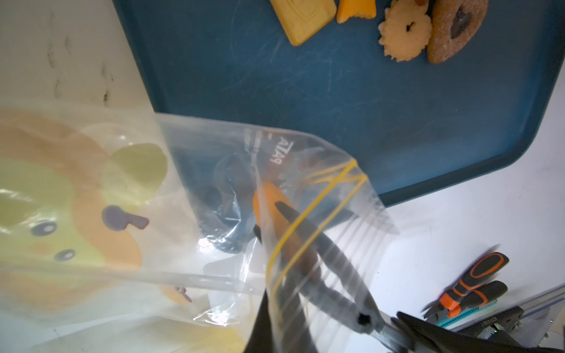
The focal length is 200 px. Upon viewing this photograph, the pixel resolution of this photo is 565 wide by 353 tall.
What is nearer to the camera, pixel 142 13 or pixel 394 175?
pixel 142 13

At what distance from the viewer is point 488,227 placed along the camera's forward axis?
0.290 meters

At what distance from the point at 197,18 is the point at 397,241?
0.946 feet

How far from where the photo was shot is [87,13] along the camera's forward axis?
110mm

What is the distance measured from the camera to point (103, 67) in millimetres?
120

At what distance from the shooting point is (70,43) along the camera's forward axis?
0.371 feet

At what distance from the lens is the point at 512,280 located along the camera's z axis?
37.3 centimetres

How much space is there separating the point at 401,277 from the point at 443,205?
4.30 inches

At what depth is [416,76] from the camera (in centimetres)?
17.1

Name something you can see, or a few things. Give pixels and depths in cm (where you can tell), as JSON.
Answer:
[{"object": "bag", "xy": [290, 152]}, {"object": "cookies", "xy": [403, 34], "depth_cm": 15.0}, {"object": "tray", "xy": [306, 107], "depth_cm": 15.6}]

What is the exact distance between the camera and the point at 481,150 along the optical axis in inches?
8.81

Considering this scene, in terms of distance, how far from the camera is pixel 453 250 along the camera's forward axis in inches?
11.31

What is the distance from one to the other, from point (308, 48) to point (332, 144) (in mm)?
72

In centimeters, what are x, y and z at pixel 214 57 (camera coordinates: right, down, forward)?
(-4.4, -7.3, 12.9)

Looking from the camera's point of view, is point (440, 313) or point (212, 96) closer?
point (212, 96)

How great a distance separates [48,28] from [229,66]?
9.7 cm

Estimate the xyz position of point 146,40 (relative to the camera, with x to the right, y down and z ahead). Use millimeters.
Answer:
(-81, -76, 118)

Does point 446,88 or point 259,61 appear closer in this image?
point 259,61
